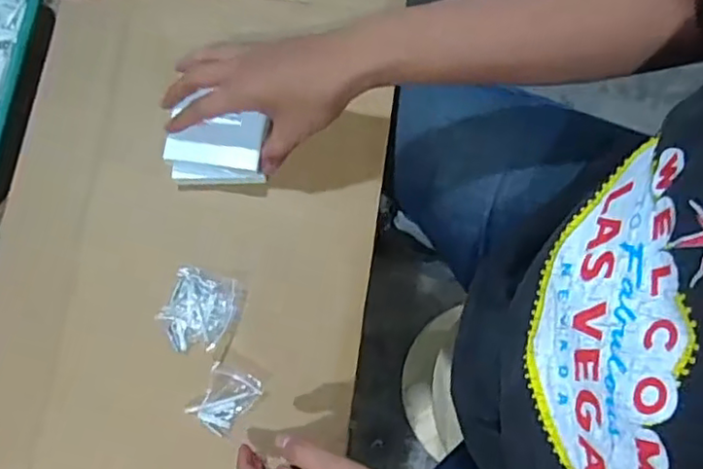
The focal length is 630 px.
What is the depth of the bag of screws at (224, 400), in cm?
54.4
